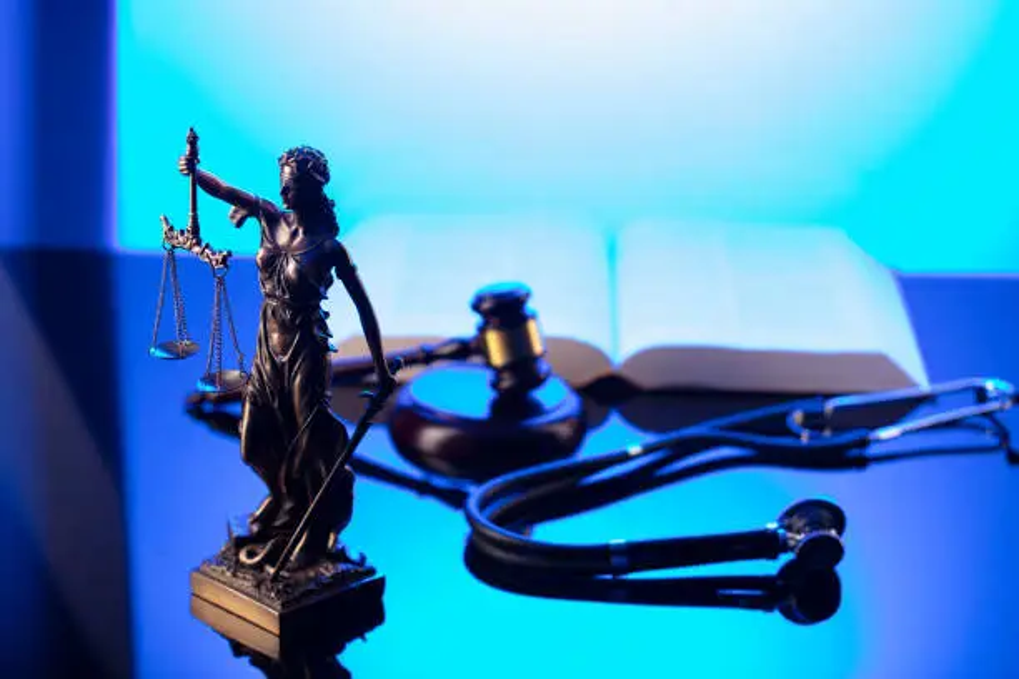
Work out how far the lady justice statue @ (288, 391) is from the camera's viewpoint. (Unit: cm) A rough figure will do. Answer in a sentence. From where the picture was taken, the lady justice statue @ (288, 391) is about 99 centimeters away.
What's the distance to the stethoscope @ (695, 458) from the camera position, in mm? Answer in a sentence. Measured from the camera, the stethoscope @ (695, 458) is 1266 millimeters away.
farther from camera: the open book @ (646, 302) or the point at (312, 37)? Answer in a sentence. In terms of distance to the camera, between the open book @ (646, 302) and the point at (312, 37) the larger belongs to the point at (312, 37).
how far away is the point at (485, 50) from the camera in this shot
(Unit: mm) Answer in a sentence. Seen from the camera, the point at (485, 50) lies at a depth of 1806 millimeters.
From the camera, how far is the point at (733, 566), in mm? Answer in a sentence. The camera is separated from the point at (733, 566) by 1097 millimeters.
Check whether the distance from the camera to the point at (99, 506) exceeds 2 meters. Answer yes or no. No.
